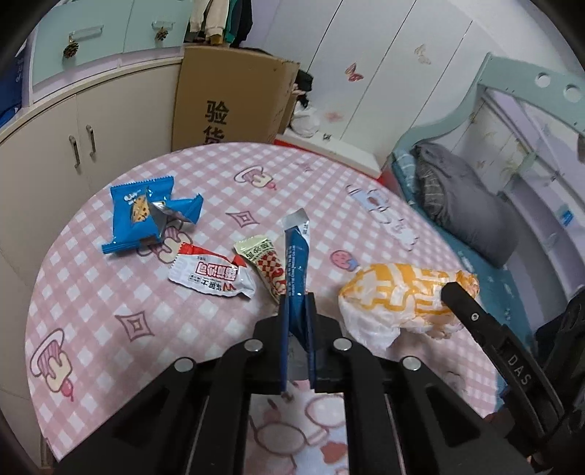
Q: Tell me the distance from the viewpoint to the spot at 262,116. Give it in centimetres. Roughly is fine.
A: 77 cm
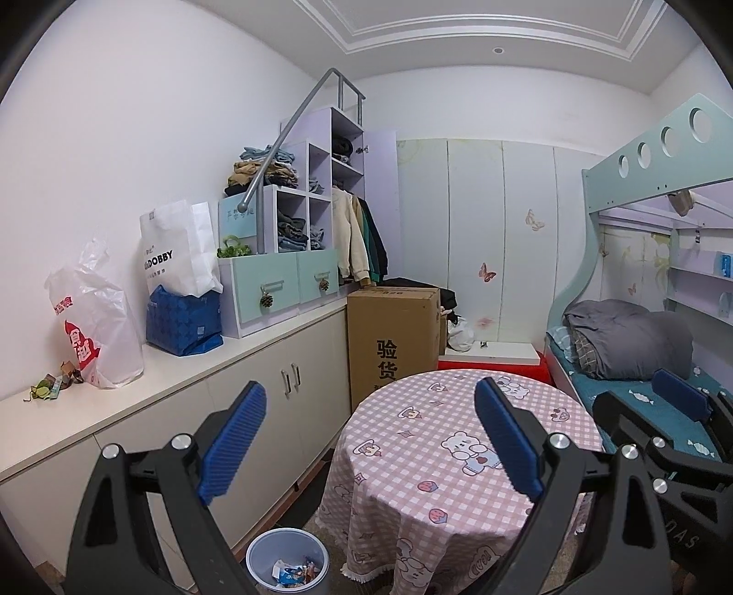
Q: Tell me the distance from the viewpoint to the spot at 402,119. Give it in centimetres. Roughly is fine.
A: 180 cm
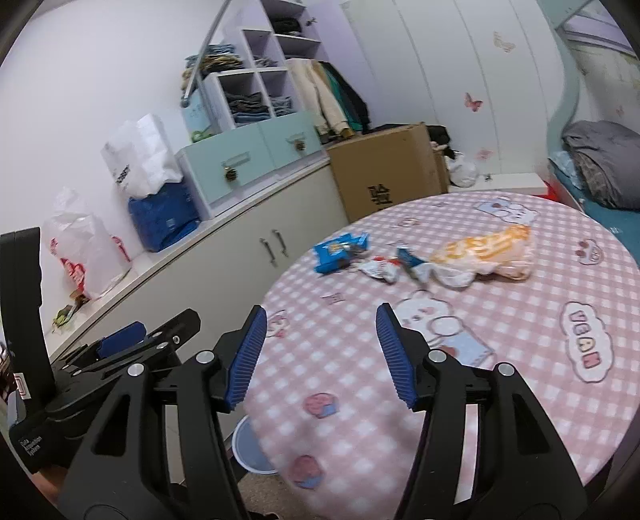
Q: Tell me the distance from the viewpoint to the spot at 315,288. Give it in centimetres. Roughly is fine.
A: 35 cm
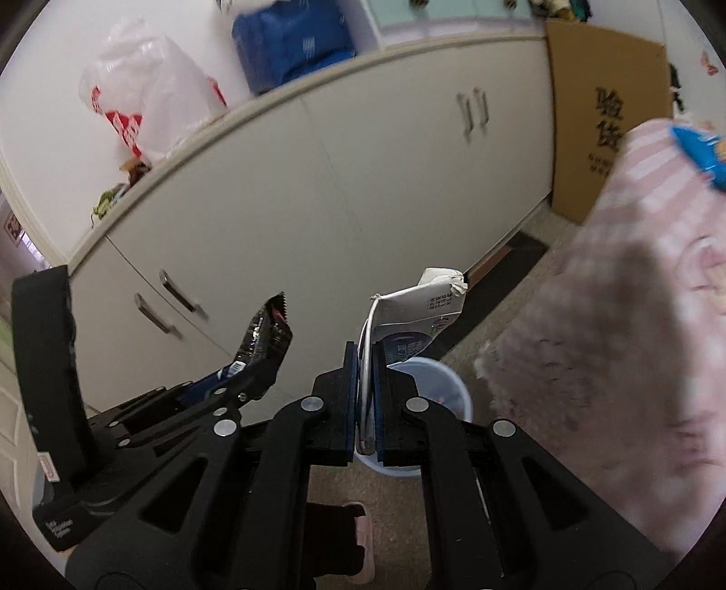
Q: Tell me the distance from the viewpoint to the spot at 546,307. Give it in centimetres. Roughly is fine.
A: 20 cm
